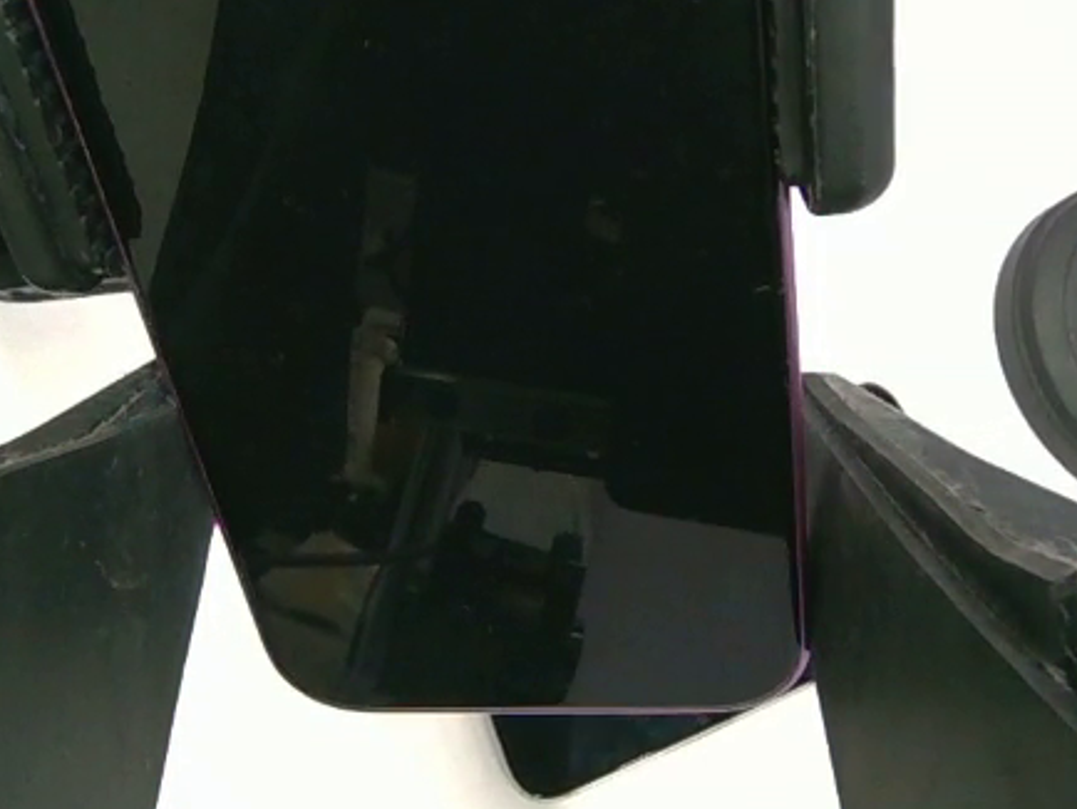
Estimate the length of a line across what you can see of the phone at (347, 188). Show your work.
Actual size ≈ 6.5 cm
Endpoints: (114, 203), (773, 161)
Size in the image = √((773 − 114)² + (203 − 161)²) = 660 px
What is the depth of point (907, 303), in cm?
34.2
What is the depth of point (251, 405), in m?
0.115
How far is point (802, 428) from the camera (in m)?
0.116
